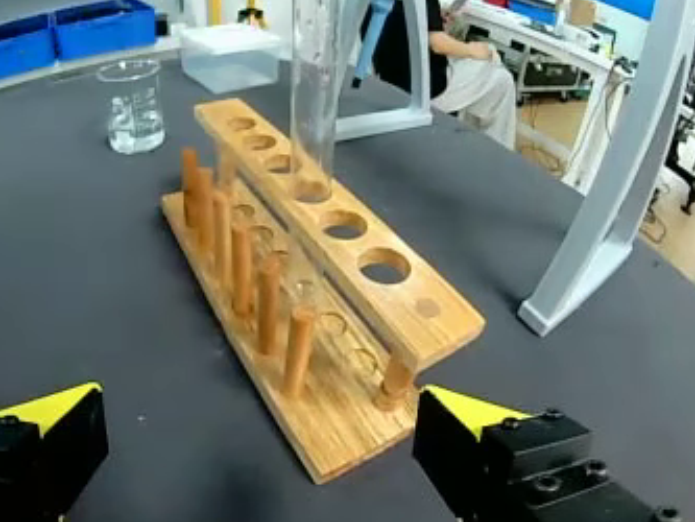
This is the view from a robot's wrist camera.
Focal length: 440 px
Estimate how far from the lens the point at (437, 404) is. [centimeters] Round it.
10
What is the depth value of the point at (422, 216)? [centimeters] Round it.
36
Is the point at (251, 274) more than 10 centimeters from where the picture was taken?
Yes
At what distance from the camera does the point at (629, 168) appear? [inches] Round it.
8
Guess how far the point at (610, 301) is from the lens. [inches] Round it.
12
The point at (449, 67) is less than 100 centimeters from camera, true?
No
